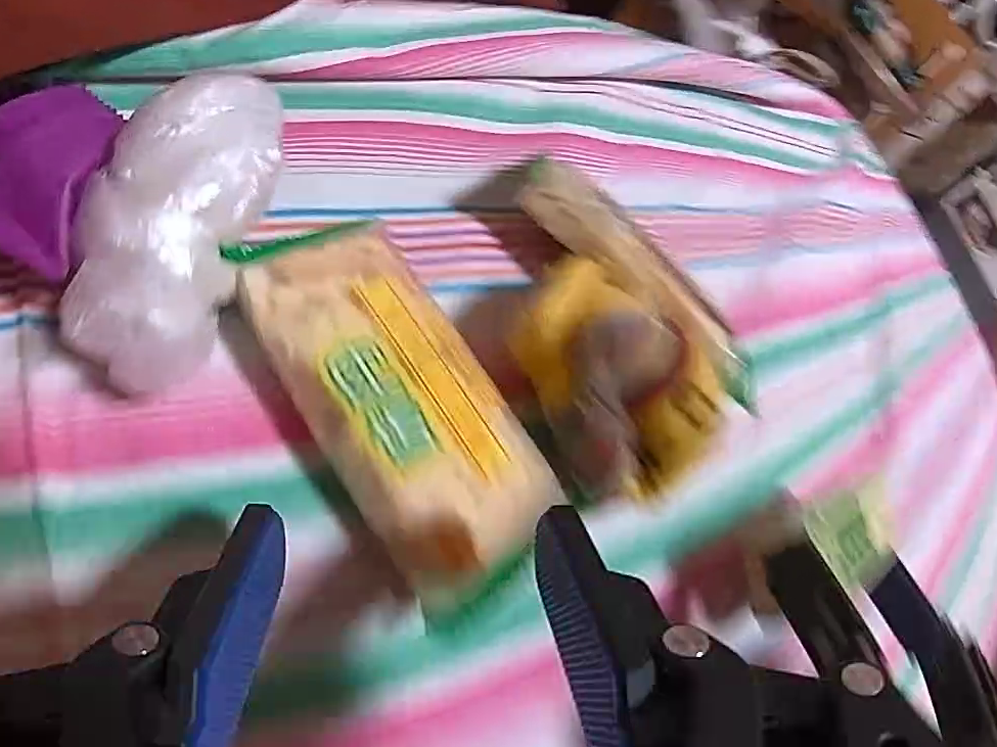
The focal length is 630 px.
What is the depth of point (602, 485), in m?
0.17
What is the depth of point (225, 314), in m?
0.16
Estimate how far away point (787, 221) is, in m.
0.32
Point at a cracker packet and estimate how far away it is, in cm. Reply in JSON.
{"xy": [398, 395], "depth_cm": 14.7}
